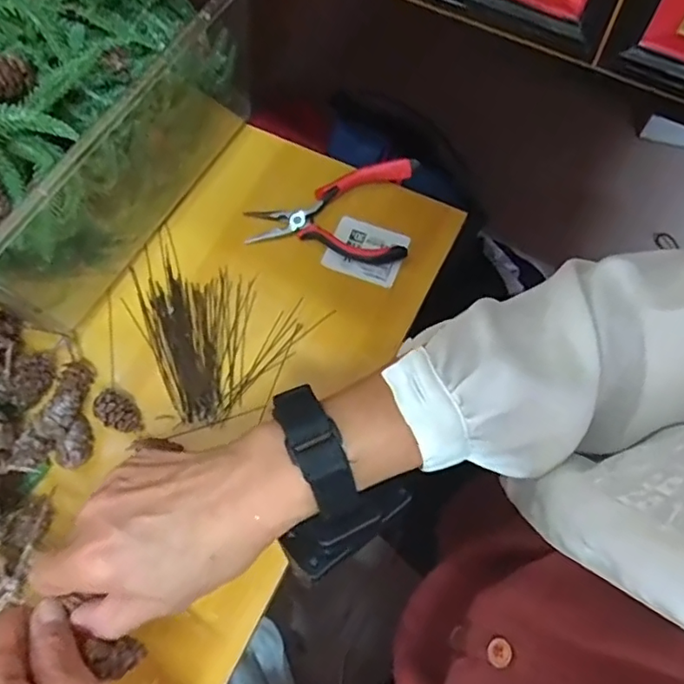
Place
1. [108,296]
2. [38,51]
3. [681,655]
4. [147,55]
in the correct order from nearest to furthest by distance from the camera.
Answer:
[681,655], [38,51], [147,55], [108,296]

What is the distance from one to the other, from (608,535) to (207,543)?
176mm

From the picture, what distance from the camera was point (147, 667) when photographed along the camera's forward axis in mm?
370

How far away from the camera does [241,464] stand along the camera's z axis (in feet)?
0.916

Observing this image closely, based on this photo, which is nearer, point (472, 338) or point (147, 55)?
point (472, 338)

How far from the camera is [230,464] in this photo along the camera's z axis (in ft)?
0.920

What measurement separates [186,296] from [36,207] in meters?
0.149

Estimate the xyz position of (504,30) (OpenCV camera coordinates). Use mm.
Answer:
(98, -187, 353)

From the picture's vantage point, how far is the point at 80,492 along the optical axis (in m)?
0.412

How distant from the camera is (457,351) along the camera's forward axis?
28.4 cm

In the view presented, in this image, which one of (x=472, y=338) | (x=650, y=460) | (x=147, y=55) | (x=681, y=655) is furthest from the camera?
(x=147, y=55)

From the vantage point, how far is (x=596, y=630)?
242 millimetres

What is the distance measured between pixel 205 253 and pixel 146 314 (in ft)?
0.220

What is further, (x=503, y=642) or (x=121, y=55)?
(x=121, y=55)

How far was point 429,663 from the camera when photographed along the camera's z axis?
356mm

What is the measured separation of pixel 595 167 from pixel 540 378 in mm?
968

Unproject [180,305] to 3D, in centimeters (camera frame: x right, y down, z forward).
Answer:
(-12.4, -2.8, 45.3)

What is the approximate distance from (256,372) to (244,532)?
0.174 metres

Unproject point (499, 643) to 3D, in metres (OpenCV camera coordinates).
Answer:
(0.077, 0.148, 0.288)

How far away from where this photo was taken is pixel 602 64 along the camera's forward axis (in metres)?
0.340

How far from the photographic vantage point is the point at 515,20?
1.135 ft

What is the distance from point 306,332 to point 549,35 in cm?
24.7

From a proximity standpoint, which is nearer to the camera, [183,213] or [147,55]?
[147,55]
